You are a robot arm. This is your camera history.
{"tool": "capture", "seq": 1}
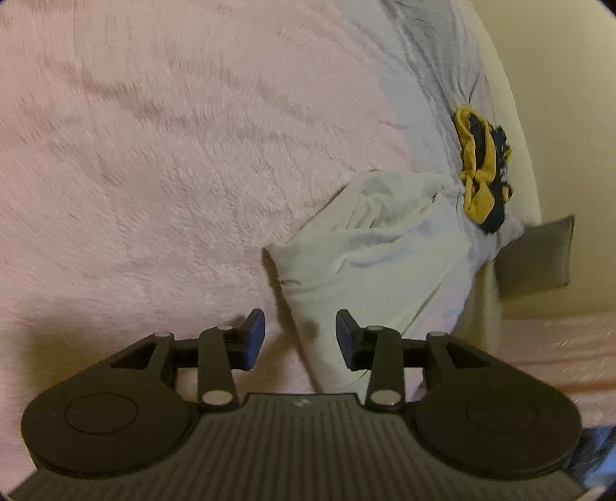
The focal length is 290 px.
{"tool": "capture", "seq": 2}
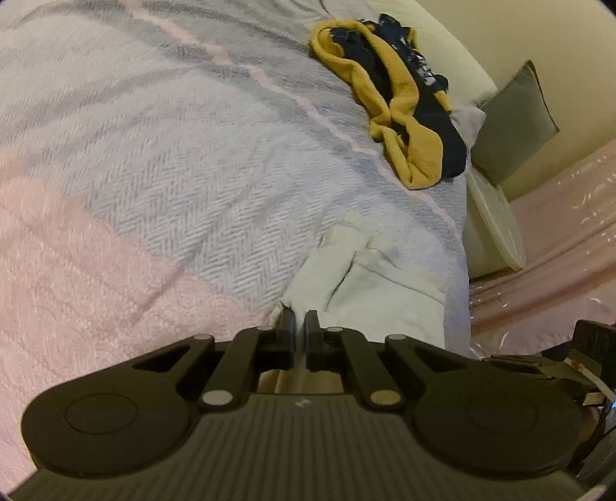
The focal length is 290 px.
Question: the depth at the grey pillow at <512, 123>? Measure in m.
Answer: 0.687 m

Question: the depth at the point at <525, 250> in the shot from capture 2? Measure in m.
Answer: 0.860 m

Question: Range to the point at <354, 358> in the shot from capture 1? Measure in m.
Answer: 0.099 m

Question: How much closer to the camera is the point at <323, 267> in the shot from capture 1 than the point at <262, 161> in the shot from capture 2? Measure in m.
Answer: 0.062 m

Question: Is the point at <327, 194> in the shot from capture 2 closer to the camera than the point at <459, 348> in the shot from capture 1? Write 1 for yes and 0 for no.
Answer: 0

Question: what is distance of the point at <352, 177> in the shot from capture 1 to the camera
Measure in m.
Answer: 0.262 m

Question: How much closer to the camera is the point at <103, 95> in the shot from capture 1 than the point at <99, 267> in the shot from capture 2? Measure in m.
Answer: 0.035 m

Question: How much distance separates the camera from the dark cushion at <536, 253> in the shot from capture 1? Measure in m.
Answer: 0.936 m

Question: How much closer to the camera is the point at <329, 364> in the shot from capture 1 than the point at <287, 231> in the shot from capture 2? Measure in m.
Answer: 0.047 m

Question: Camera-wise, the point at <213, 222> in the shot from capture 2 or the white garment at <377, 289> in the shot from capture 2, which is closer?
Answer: the point at <213, 222> in the shot from capture 2

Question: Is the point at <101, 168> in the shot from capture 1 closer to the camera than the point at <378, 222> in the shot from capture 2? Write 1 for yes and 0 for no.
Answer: 1

